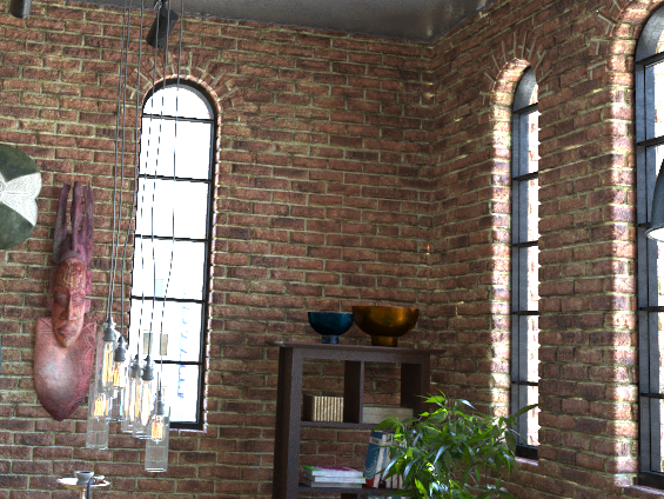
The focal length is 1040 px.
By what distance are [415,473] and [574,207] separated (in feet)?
4.03

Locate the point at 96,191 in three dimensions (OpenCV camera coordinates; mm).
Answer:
(-1155, -284, 5009)

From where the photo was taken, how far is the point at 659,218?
1.76 metres

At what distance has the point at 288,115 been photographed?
538 cm

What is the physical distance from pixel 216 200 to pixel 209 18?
0.95 m

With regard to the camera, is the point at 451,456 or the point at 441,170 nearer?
the point at 451,456

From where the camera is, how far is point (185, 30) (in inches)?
206

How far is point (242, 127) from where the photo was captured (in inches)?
208

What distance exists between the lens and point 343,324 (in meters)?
4.99

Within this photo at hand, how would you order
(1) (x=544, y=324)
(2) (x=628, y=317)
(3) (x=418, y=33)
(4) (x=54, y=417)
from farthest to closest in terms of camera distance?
(3) (x=418, y=33)
(4) (x=54, y=417)
(1) (x=544, y=324)
(2) (x=628, y=317)

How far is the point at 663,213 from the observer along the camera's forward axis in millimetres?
1750

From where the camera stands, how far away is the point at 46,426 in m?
4.85

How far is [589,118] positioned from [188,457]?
2.43 metres

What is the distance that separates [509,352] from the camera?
492 centimetres

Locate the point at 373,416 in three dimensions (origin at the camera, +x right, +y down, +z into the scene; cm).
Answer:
(19, 79, 510)

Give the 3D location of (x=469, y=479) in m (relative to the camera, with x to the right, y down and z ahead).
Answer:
(0.62, 1.05, 5.00)

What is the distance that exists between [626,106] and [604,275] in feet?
2.15

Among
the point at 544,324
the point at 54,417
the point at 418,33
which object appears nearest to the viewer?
the point at 544,324

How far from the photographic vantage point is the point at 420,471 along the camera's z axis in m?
4.15

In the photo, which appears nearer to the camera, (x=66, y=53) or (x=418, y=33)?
(x=66, y=53)

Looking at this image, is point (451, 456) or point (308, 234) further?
point (308, 234)

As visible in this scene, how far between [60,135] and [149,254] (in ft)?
2.47

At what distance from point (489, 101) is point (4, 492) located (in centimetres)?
292
